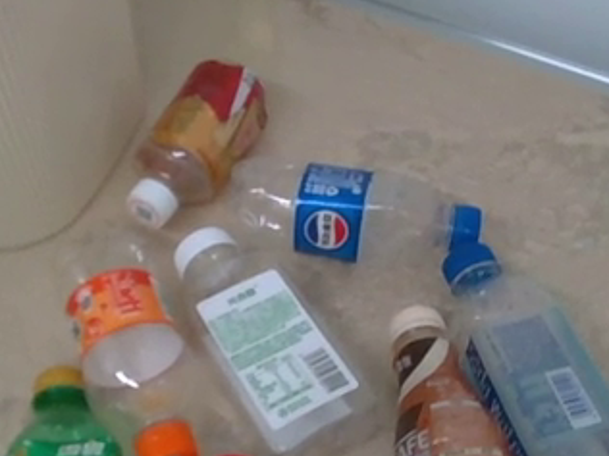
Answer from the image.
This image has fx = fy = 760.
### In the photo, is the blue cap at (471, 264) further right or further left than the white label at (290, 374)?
right

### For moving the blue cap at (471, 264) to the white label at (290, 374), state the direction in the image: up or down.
down

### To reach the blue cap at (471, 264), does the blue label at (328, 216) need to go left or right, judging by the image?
right

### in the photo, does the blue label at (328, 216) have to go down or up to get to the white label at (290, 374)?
down

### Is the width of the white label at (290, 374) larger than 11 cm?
no

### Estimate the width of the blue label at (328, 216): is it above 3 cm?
yes

